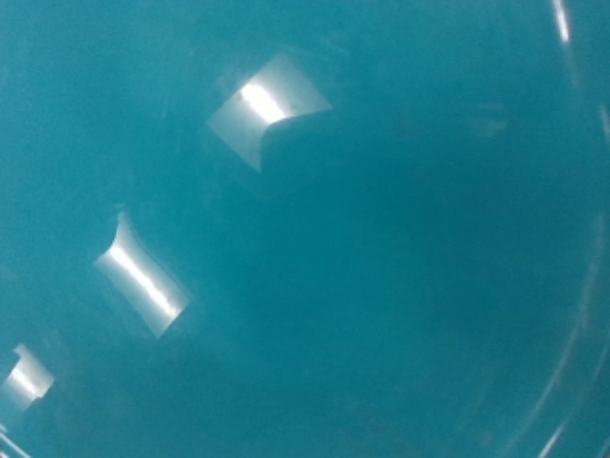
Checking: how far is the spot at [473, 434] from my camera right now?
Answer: approximately 9 cm
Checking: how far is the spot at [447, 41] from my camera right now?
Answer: approximately 8 cm
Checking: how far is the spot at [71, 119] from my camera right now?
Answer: approximately 11 cm
